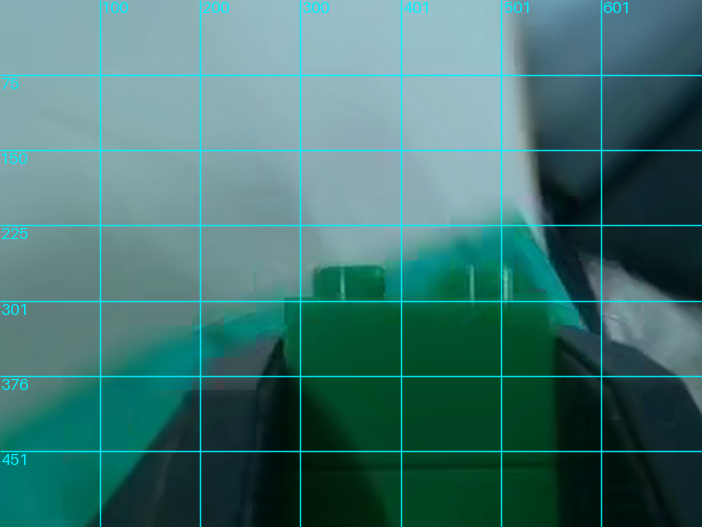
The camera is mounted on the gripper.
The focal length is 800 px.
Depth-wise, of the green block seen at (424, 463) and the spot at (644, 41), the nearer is the green block seen at (424, 463).
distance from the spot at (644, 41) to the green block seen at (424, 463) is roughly 32.8in
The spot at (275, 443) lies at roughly 3.1in from the camera.
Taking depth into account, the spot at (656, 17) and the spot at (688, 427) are 32.6in apart.
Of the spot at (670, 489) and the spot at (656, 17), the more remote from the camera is the spot at (656, 17).
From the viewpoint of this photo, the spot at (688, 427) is 2.7in away.
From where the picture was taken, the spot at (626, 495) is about 2.6in away.
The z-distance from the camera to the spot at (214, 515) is 2.4in.
